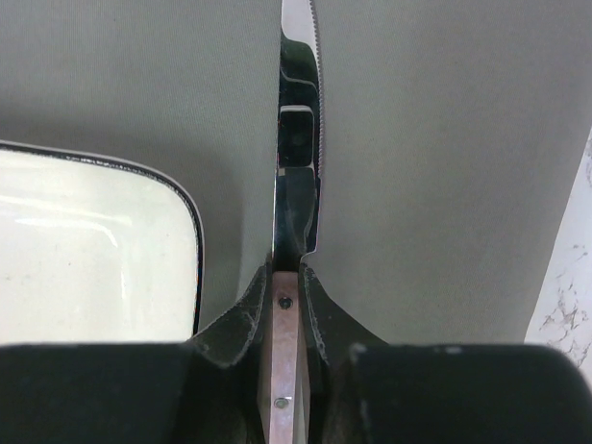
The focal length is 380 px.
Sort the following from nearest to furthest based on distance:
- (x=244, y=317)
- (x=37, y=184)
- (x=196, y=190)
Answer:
(x=244, y=317)
(x=37, y=184)
(x=196, y=190)

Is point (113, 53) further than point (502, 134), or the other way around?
point (502, 134)

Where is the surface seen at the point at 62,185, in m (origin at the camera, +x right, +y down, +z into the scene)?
(-0.072, -0.011, 0.114)

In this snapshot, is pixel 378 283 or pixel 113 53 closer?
pixel 113 53

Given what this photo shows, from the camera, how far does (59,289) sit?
0.134 meters

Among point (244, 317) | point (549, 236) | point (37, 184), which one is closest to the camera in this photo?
point (244, 317)

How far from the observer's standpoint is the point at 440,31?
0.449ft

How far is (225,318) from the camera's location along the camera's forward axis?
9.2 cm

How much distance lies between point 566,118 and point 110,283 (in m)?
0.189

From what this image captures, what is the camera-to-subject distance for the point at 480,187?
0.152m

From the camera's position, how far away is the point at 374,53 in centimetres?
13.5

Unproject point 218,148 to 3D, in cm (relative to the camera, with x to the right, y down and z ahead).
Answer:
(-2.8, -2.7, 13.7)

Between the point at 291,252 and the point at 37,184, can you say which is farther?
the point at 291,252

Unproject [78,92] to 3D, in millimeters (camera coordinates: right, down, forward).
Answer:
(-76, -45, 129)

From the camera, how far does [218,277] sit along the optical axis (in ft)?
0.485

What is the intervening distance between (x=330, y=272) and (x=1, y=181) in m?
0.117

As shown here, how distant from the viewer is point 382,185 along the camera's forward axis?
0.147 m

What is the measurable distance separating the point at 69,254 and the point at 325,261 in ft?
0.306

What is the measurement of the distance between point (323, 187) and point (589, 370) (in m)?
0.164

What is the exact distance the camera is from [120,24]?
12.5 centimetres

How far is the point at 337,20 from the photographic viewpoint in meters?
0.131

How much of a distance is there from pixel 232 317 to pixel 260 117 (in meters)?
0.076

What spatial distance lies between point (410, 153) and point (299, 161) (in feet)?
0.144
